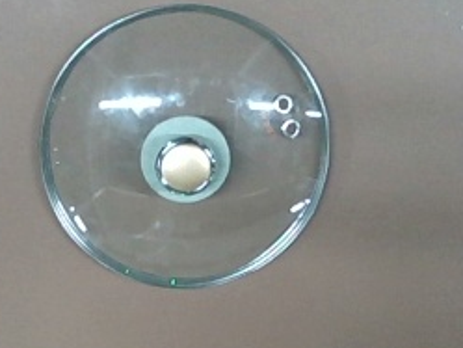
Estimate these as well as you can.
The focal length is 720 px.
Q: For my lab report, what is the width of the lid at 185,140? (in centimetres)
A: 23.9
